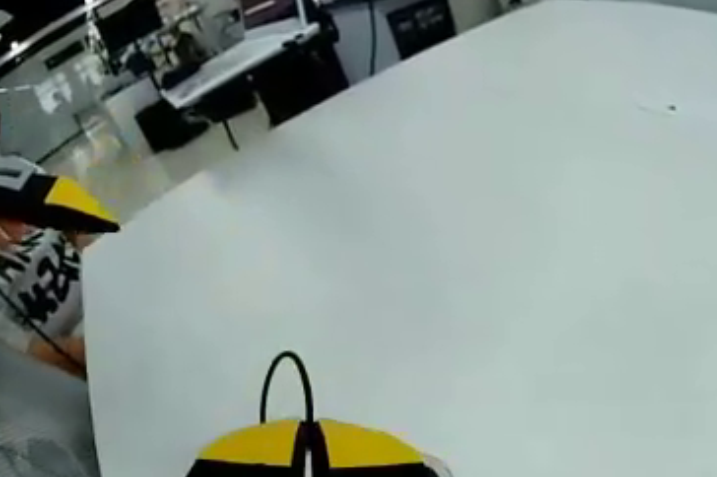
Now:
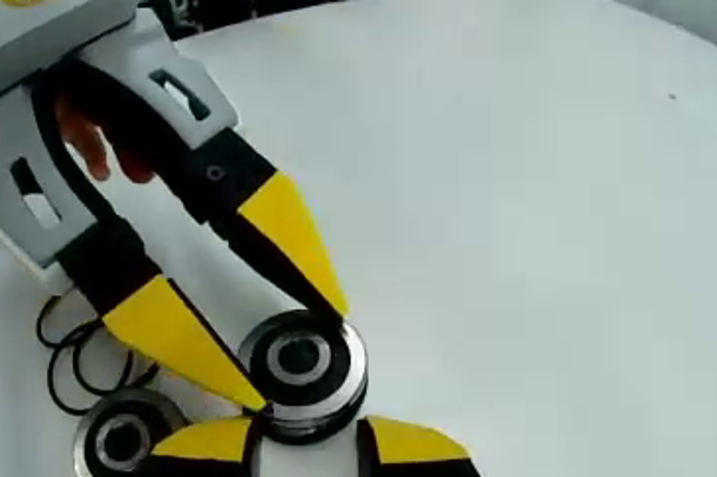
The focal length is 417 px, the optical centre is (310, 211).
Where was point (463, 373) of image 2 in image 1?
[524, 457]
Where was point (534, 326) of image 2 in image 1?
[575, 403]
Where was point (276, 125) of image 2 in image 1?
[324, 259]
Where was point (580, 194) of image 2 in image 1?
[600, 261]
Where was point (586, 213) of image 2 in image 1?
[608, 280]
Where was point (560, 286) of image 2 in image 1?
[593, 361]
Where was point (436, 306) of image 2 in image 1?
[495, 408]
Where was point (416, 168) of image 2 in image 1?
[456, 279]
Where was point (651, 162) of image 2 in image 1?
[660, 197]
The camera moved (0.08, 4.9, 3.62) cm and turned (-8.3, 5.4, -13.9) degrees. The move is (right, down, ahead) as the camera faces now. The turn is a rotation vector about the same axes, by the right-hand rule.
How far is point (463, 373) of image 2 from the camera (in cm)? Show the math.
Match in image 1: (524, 457)
Lens distortion: too large to triangulate
Depth by eye ~ 13.2 cm
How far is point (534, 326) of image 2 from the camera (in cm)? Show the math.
Match in image 1: (575, 403)
Lens distortion: too large to triangulate
Depth by eye ~ 14.2 cm
